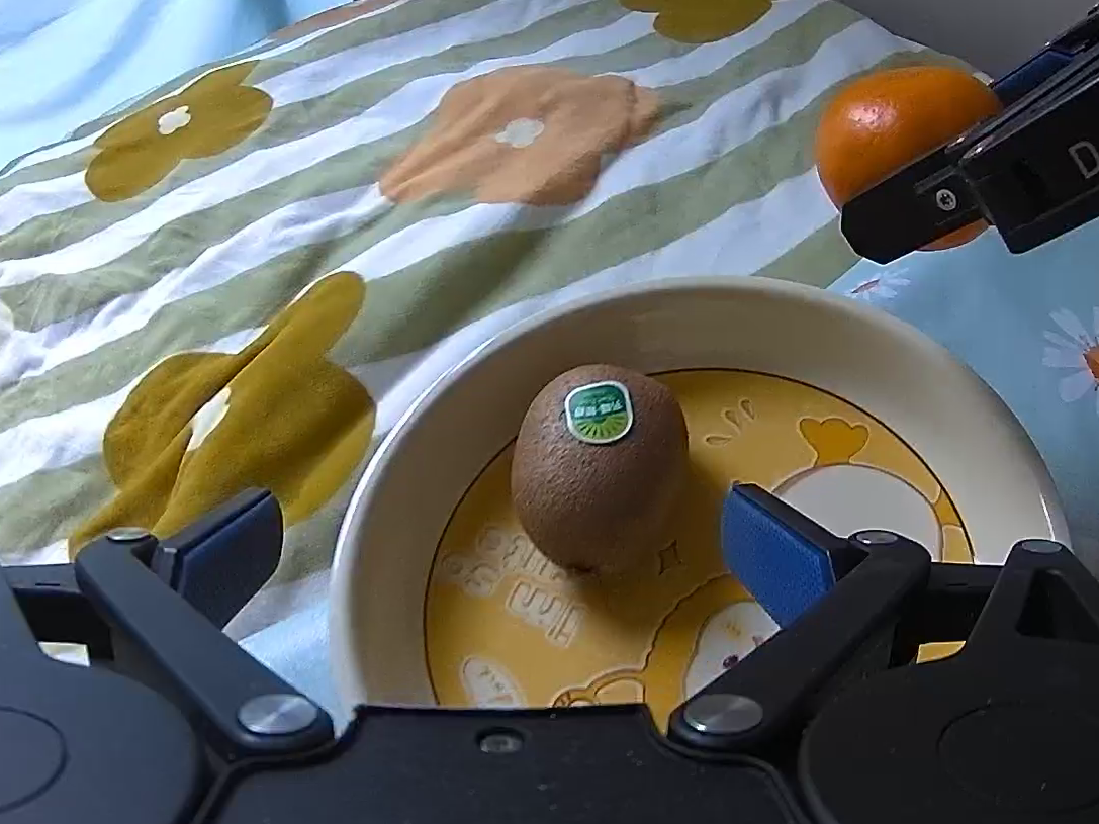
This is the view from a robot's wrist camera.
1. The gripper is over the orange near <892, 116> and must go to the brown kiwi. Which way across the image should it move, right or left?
left
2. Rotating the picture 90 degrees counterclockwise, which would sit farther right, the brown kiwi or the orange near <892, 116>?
the brown kiwi
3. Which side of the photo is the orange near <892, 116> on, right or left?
right
